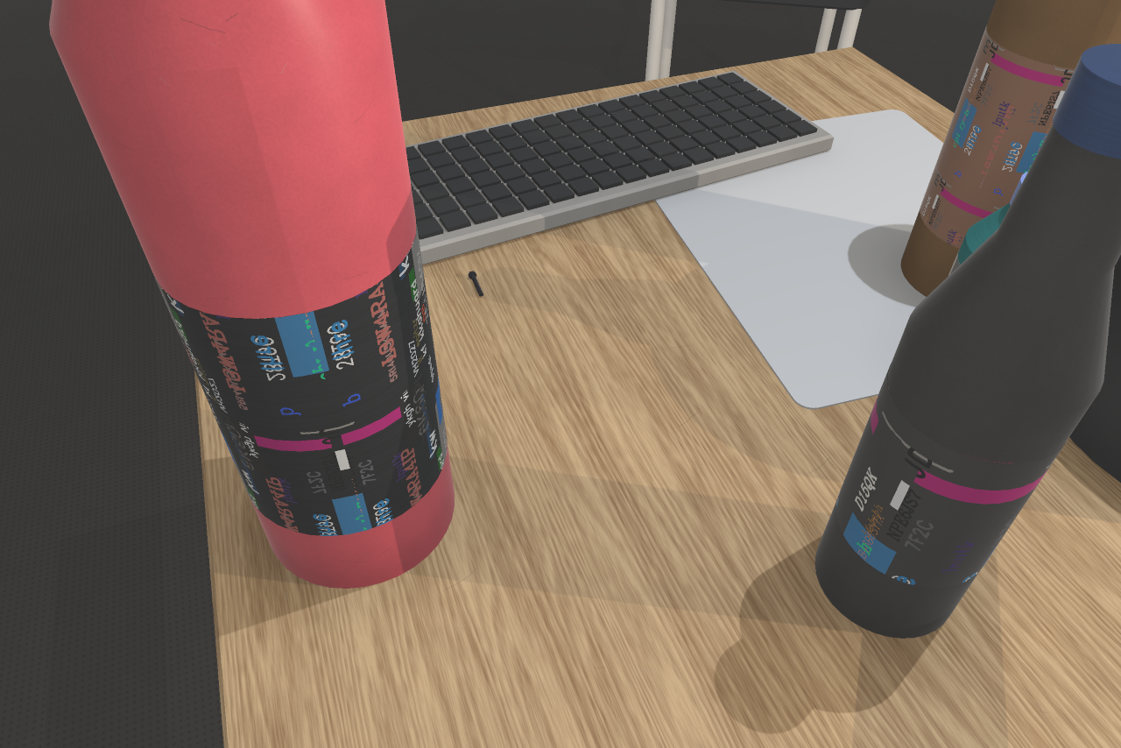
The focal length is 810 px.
Q1. Give the depth of the keyboard located at x=597, y=160 relative to the camera.
A1. About 58.5 cm.

Q2. What distance separates the surface at x=51, y=138 from the camera?
A2. About 206.5 cm.

Q3. Checking: how far is the bottle located at x=986, y=380 from my camera right now?
A3. About 24.5 cm.

